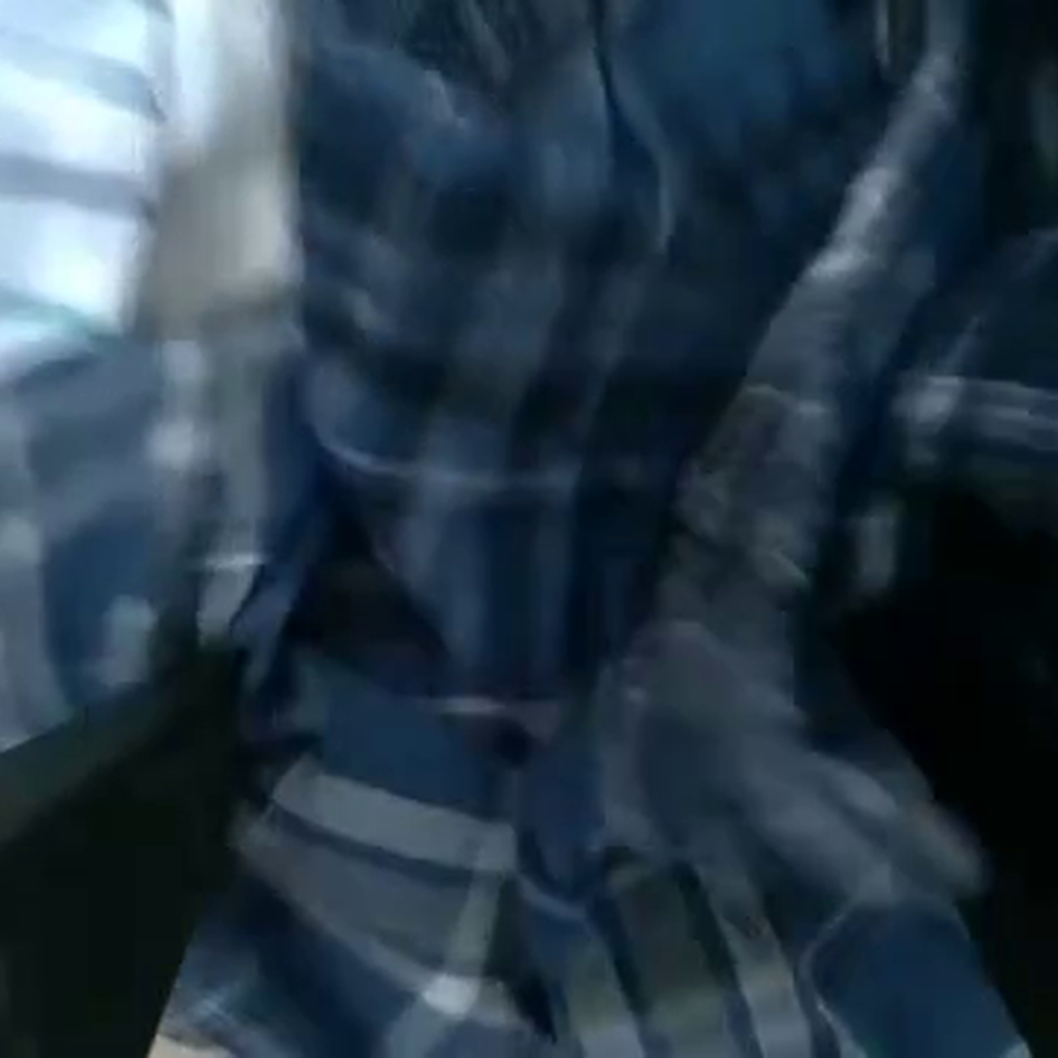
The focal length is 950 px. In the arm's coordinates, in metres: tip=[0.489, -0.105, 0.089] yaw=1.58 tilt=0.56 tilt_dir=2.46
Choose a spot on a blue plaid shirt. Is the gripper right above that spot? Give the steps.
Blue plaid shirt: at (650, 442)
Going straight down, the gripper lands at: (538, 688)
Error right in the picture ≈ 0.011 m
Error up in the picture ≈ 0.030 m
Picture right, in the arm's axes = (cos(yaw), sin(yaw)) = (cos(1.58), sin(1.58)) = (-0.009, 1.000)
Picture up, in the arm's axes = (-sin(yaw), cos(yaw)) = (-1.000, -0.009)
Move = error right · picture right + error up · picture up = 0.011 · (-0.009, 1.000) + 0.030 · (-1.000, -0.009) = (-0.030, 0.011) m
New position = tip + move = (0.489, -0.105) + (-0.030, 0.011) = (0.459, -0.094) m
Length of the move = √((-0.030)² + 0.011²) = 0.032 m
Lined up (within 0.02 m)? 0.032 ≥ 0.02, so no
